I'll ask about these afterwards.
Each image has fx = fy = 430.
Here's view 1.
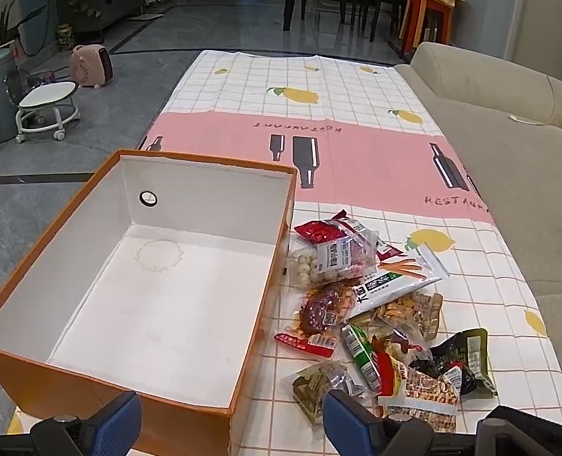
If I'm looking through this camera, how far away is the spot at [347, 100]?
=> 36.7 in
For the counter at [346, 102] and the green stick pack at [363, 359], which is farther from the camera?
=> The counter
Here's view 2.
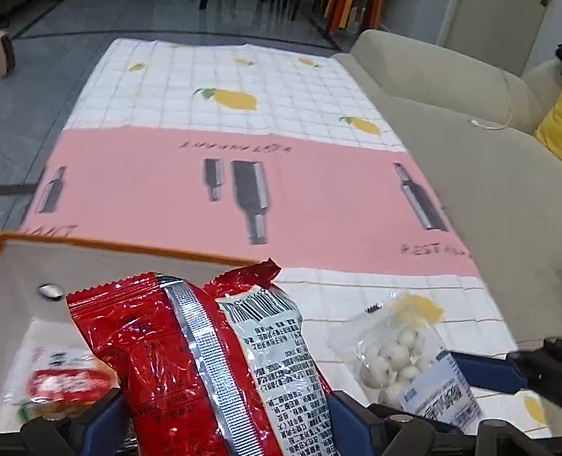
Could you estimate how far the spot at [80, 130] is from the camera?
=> 23.9 in
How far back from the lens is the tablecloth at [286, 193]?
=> 22.4 in
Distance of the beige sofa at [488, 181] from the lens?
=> 29.2 in
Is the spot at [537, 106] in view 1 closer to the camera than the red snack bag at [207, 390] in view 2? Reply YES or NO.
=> NO
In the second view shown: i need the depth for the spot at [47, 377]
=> 11.3 in
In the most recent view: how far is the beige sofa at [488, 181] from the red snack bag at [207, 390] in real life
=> 29.8 in
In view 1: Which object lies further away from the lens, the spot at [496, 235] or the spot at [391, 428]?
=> The spot at [496, 235]
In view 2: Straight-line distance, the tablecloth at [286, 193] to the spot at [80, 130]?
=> 13.2 in
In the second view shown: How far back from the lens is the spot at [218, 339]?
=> 5.3 in
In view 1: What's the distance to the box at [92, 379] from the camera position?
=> 9.2 in
